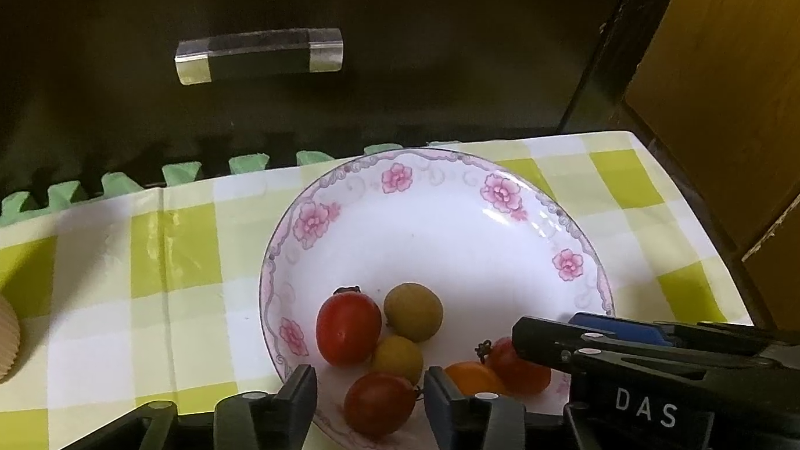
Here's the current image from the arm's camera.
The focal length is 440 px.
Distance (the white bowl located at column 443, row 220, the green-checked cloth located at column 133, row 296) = 0.184 meters
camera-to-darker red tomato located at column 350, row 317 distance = 0.192 meters
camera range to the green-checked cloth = 0.216 meters
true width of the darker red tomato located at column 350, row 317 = 0.029 meters
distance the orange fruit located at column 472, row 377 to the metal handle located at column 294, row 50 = 0.183 meters
